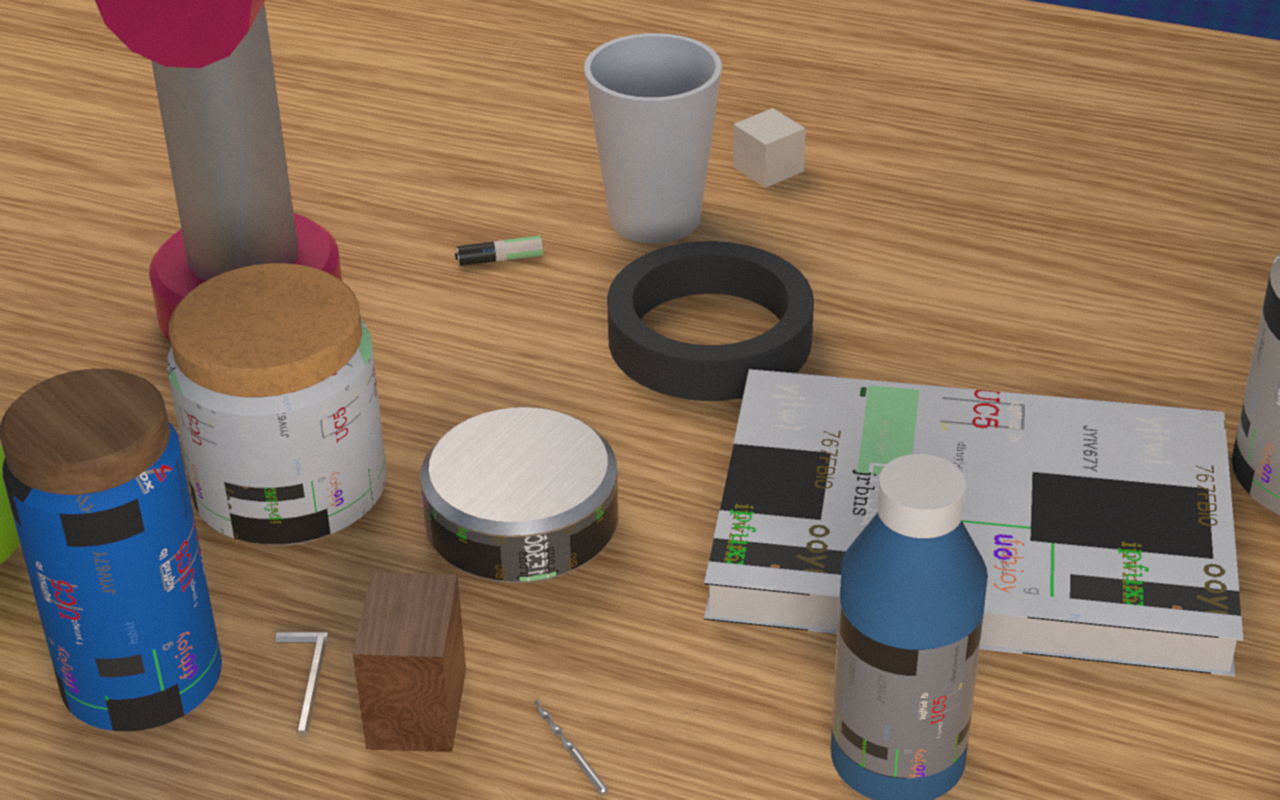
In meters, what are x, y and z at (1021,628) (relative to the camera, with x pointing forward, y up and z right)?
(0.844, -0.093, 0.155)

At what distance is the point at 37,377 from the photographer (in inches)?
39.69

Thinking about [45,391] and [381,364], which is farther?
[381,364]

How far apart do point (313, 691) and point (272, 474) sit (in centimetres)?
9.8

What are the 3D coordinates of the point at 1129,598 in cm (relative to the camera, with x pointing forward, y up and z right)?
(84.5, -8.1, 19.9)

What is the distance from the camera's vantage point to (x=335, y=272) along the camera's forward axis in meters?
1.024

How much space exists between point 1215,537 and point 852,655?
20.5cm

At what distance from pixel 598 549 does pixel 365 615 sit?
0.130 m

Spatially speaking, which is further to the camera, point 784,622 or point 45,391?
point 784,622

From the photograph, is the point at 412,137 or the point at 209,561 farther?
the point at 412,137

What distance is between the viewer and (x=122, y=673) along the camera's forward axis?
796 millimetres

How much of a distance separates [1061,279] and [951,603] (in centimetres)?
37.1

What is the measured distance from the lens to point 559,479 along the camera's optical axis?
88.8 centimetres

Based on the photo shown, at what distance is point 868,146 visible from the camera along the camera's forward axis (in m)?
1.166

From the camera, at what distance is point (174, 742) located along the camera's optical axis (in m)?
0.819

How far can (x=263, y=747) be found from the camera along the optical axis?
81.6 centimetres

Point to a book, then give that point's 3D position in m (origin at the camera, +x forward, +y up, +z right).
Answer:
[1042,510], at (0.888, -0.047, 0.172)

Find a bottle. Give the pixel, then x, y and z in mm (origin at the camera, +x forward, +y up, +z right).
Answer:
(908, 637), at (734, -84, 95)

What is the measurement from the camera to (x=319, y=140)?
1180 mm
